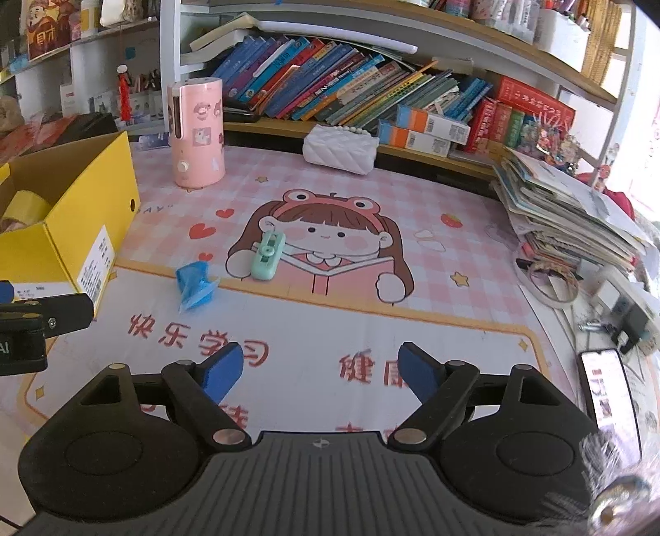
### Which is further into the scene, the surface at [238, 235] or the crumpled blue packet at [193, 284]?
surface at [238, 235]

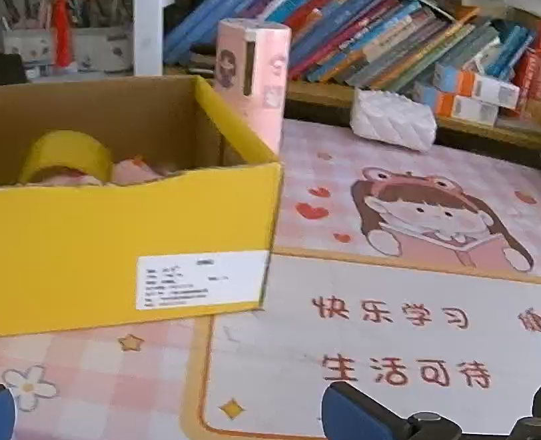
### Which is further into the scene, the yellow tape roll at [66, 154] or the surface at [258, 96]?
surface at [258, 96]

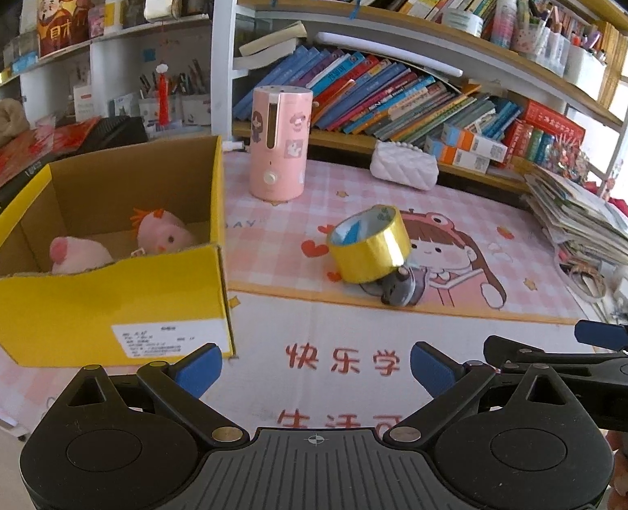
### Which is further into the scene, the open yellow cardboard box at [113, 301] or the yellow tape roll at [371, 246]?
yellow tape roll

